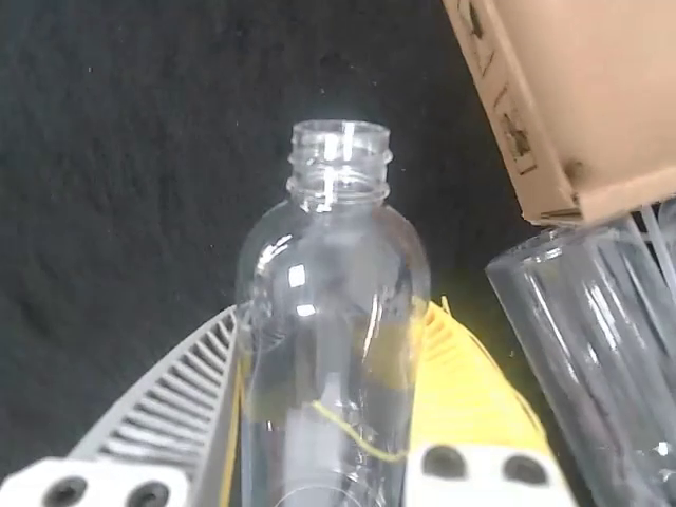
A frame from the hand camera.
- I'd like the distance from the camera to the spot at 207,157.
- 0.19 m
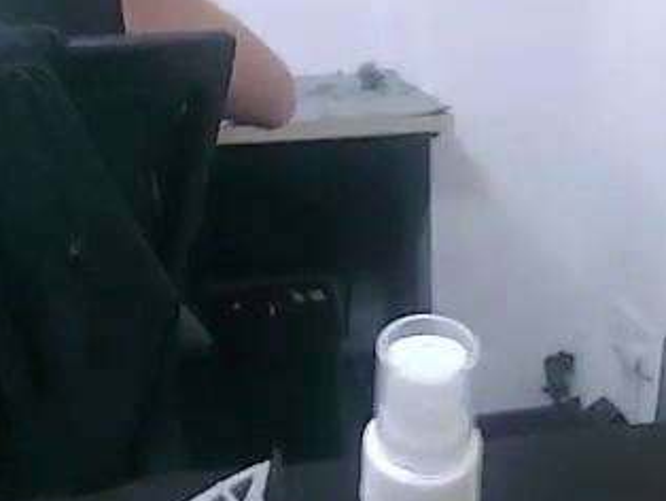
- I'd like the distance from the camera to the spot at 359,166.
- 1.56 m
